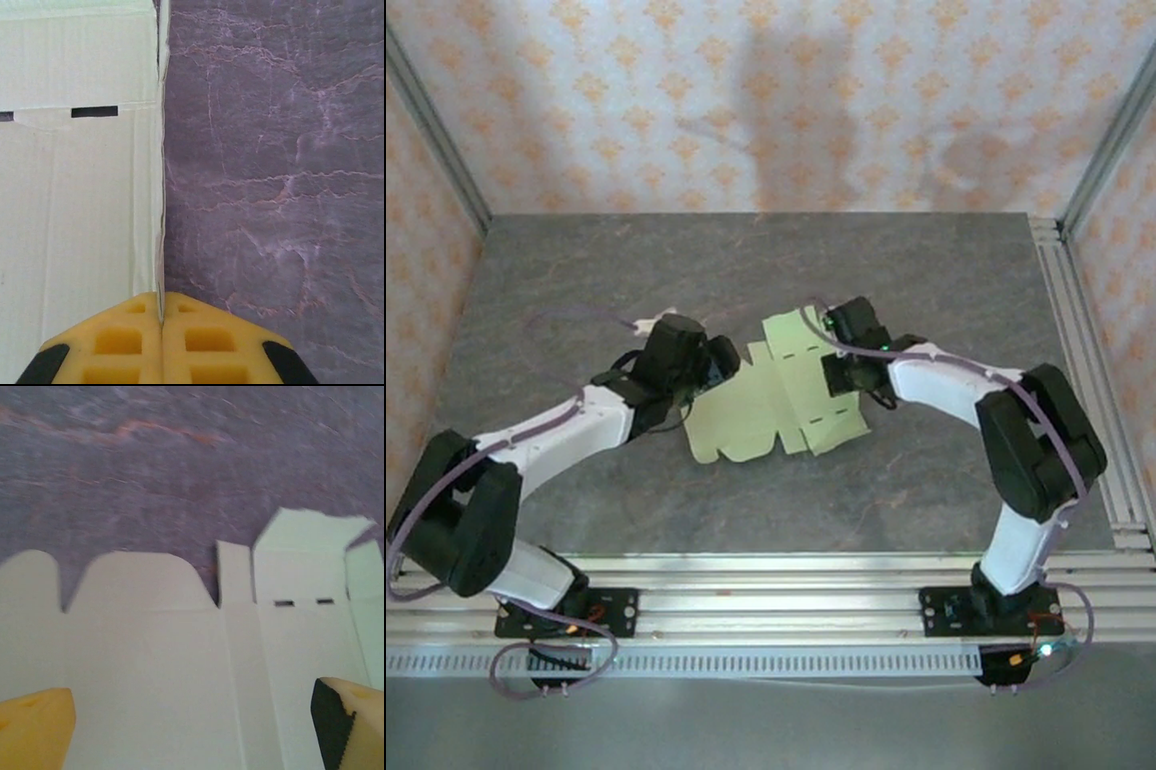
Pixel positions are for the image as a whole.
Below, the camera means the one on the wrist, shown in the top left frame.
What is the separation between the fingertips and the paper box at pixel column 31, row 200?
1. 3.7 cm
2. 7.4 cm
2
